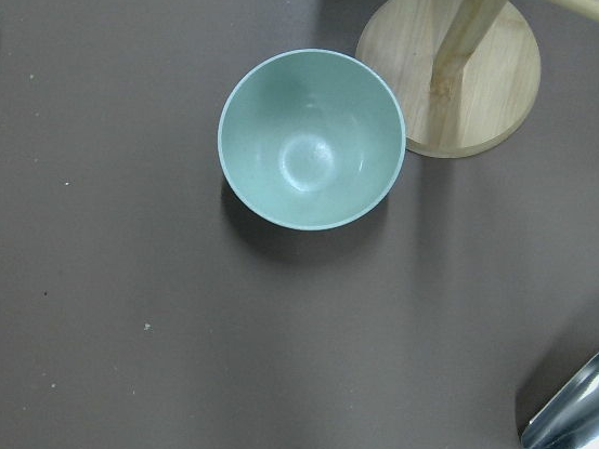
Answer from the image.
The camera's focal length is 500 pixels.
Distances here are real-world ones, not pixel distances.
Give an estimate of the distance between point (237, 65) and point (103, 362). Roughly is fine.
0.27 m.

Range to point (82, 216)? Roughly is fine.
0.42 m.

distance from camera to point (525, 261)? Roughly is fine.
0.40 m.

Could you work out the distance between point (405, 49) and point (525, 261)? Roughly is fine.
0.20 m.

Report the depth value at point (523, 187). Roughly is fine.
0.41 m.

